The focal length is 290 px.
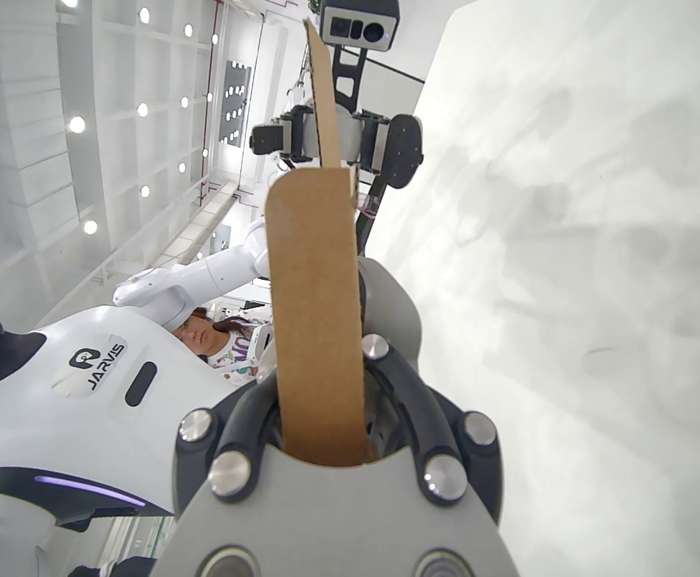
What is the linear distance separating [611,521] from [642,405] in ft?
0.270

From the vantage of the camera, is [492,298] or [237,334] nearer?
[492,298]

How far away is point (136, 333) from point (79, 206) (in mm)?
5444

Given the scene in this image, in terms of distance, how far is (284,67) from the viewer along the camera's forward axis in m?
5.357

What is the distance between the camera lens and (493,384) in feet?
0.995

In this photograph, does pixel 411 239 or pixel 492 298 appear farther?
pixel 411 239

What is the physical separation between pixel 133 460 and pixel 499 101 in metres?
0.661

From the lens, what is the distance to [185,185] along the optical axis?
6075 mm

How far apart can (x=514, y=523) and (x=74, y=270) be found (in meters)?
5.822

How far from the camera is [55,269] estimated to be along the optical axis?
3841 mm

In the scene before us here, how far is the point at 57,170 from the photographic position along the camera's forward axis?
3.579 m

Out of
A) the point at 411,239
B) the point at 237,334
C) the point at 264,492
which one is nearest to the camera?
the point at 264,492

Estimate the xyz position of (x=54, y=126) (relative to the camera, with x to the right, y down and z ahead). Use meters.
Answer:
(-3.925, -2.129, 3.370)

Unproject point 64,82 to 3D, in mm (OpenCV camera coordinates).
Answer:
(-3847, -2744, 3342)

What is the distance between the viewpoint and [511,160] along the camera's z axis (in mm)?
317

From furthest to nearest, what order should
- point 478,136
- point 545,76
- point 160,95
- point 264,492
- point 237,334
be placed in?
1. point 160,95
2. point 237,334
3. point 478,136
4. point 545,76
5. point 264,492

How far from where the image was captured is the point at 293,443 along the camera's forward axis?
0.078 meters

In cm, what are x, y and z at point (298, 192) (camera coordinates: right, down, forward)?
(-1.3, -2.4, 6.8)

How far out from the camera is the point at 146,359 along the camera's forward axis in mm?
419

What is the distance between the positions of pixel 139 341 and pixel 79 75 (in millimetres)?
5350

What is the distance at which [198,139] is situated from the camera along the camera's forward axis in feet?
19.798

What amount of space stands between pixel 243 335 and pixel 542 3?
110.6 cm
